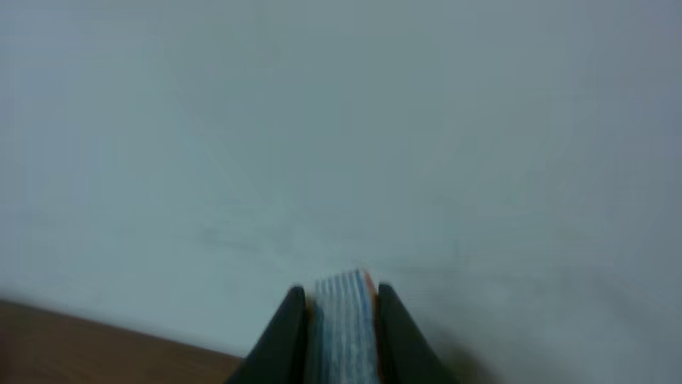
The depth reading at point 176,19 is 217mm.
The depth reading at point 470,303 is 228mm.
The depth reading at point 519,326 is 224mm.
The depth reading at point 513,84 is 175mm.
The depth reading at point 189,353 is 365mm.
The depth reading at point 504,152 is 188mm.
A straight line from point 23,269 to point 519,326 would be 543mm long.
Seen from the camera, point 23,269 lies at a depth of 422mm.
